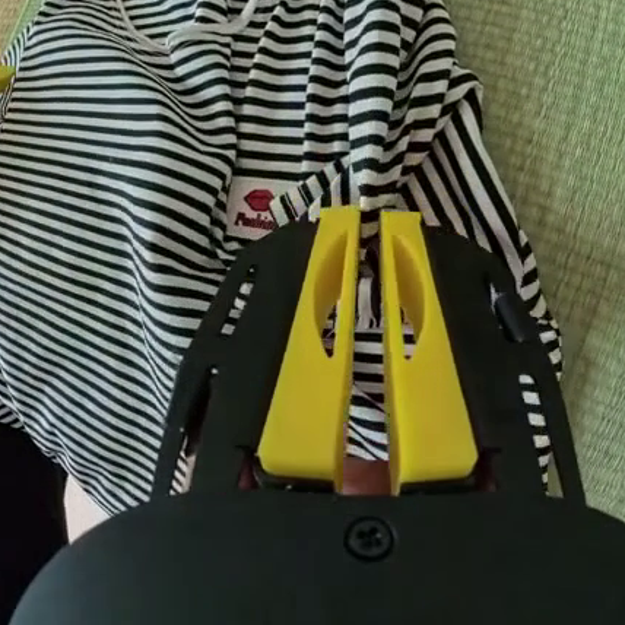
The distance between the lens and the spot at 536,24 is 15.7 cm.
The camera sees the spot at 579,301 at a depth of 17.1 cm.
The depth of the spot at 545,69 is 16.0 cm.
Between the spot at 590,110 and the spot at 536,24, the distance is 5.8 cm.
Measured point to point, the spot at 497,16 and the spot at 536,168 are 9.1 cm apart.
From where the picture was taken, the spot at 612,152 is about 15.3 cm away.
